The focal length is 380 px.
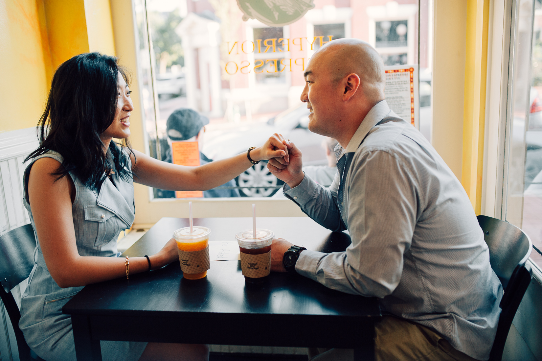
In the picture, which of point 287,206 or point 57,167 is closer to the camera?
point 57,167

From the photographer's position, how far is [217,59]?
8.18ft

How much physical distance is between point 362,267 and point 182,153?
6.07 feet

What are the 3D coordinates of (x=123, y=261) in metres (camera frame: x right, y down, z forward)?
(-0.48, 0.26, 1.23)

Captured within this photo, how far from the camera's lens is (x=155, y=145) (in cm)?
262

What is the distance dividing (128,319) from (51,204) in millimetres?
456

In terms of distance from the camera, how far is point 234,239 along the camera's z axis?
5.12 ft

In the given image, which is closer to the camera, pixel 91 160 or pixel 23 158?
pixel 91 160

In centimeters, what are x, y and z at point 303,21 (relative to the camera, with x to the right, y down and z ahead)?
(20, -99, 237)

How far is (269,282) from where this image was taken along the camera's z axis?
1167 mm

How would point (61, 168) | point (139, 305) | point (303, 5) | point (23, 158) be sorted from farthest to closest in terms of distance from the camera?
point (303, 5) → point (23, 158) → point (61, 168) → point (139, 305)

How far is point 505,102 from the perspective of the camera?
1.90 m

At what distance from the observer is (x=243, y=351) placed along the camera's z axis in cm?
218

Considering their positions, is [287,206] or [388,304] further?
[287,206]

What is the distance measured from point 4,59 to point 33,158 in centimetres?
84

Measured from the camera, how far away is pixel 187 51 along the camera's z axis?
2531mm

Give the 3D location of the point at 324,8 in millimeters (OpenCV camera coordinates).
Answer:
(332, -1062, 2354)

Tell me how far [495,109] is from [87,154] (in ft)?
6.29

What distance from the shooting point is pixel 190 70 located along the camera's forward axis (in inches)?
101

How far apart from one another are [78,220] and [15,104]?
1.00 m

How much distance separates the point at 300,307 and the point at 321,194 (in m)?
0.68

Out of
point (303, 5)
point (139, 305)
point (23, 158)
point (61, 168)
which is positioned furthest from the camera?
point (303, 5)

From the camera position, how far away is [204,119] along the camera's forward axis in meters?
2.58
